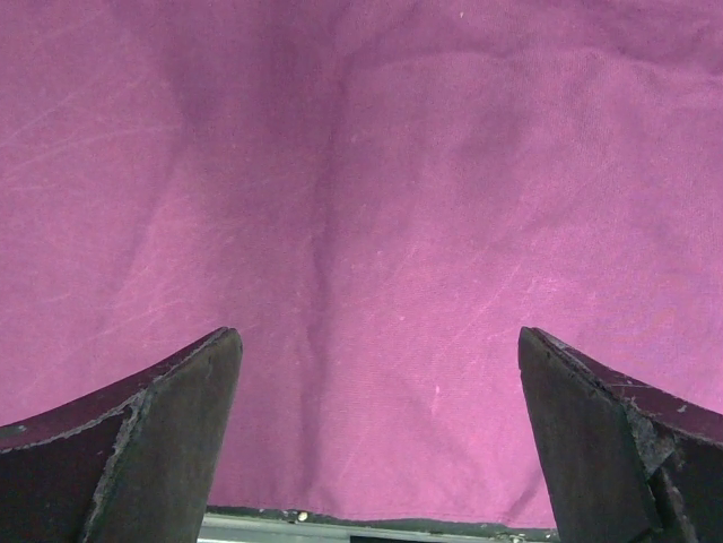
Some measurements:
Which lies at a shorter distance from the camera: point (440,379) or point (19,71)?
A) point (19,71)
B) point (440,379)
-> A
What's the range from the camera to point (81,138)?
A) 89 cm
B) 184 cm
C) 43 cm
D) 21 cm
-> D
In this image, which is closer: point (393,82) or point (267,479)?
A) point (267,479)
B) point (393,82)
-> B
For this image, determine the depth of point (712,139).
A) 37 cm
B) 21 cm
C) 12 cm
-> B
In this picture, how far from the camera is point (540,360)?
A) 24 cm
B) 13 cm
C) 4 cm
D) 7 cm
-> B
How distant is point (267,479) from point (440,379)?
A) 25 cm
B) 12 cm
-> B
